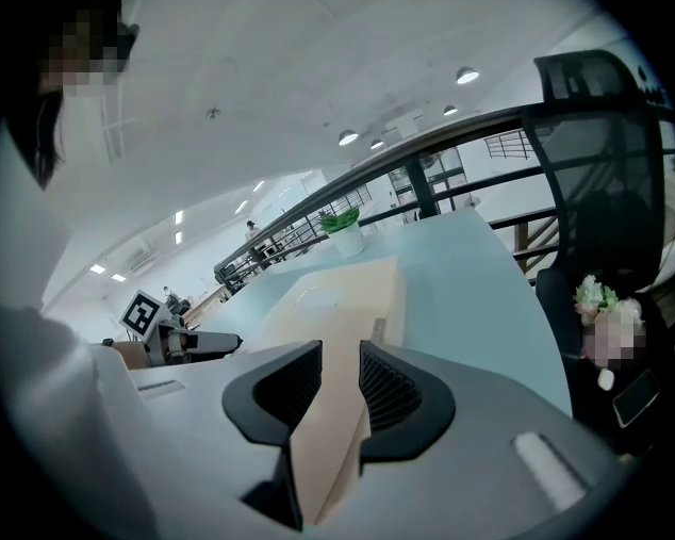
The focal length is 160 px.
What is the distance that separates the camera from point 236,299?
2.475ft

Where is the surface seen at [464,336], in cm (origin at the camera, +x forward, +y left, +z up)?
(14.8, -14.4, -7.7)

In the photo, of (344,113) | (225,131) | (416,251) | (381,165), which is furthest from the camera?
(344,113)

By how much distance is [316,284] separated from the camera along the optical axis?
315mm

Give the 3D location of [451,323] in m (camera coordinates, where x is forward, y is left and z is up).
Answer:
(0.170, -0.142, -0.068)

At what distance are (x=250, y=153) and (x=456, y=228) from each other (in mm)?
3823

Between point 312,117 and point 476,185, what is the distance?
452.3 cm

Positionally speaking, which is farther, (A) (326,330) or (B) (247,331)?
(B) (247,331)

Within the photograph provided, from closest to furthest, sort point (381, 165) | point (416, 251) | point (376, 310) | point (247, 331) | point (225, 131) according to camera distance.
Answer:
point (376, 310)
point (416, 251)
point (247, 331)
point (381, 165)
point (225, 131)

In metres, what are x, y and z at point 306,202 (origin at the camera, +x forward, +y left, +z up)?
(0.787, 0.165, 0.349)

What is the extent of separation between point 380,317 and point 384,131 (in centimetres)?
654.2

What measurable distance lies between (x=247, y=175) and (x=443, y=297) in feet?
12.857

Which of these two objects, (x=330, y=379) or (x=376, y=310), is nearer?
(x=330, y=379)

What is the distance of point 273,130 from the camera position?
8.733 feet

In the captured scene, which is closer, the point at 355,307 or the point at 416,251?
the point at 355,307

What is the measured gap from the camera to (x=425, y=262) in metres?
0.296

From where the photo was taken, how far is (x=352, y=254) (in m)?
0.503

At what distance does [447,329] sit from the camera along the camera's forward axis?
6.55 inches

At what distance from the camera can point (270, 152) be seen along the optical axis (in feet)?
9.869

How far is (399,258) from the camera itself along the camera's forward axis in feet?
1.177

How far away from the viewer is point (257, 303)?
0.574 m

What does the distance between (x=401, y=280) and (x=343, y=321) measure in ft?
0.384

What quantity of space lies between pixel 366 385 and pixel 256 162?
404.2cm
